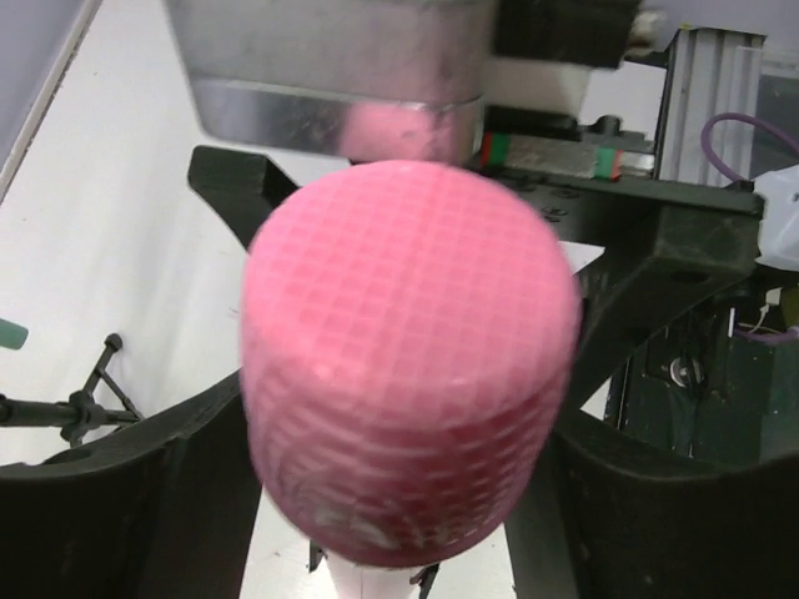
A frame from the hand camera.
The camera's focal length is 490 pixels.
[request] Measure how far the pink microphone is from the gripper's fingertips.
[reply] 89mm
